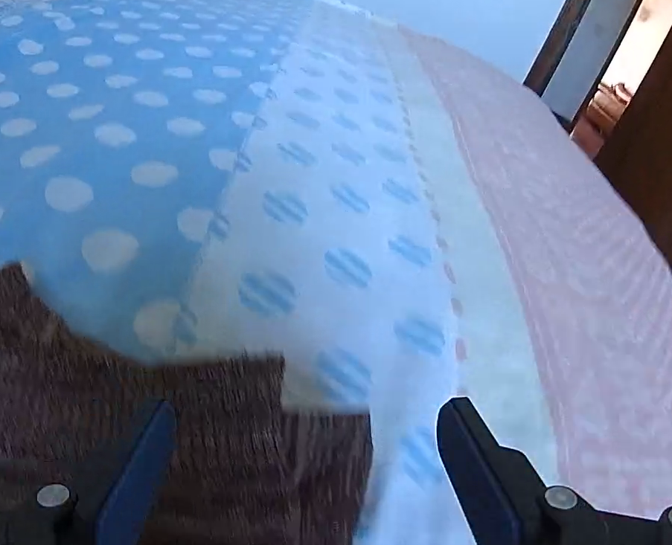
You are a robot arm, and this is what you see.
For this image, determine the depth of the point at (423, 534). Answer in a sentence. -> From the lens, the point at (423, 534) is about 17.6 centimetres away.
Could you estimate how far the point at (0, 166) is from the camera? Answer in a sentence. -> Along the camera's viewing axis, the point at (0, 166) is 24.1 centimetres out.
What's the spatial distance between the point at (295, 430) and the point at (423, 534)? Answer in a sentence. -> The Euclidean distance from the point at (295, 430) to the point at (423, 534) measures 8.0 centimetres.
From the camera, how far is the point at (663, 309)? Answer in a sentence. -> The distance from the camera to the point at (663, 309) comes out to 42.8 centimetres.
If I'm looking through this camera, how far away is the point at (295, 430)? Answer in a sentence. -> The depth of the point at (295, 430) is 16.2 centimetres.
The point at (16, 229) or the point at (231, 129): which one is nearer the camera? Answer in a sentence. -> Looking at the point at (16, 229) and the point at (231, 129), the camera sits closer to the point at (16, 229).
From this vantage point, how far off is the point at (546, 7)? Answer in a sentence. -> The point at (546, 7) is at a depth of 168.2 centimetres.
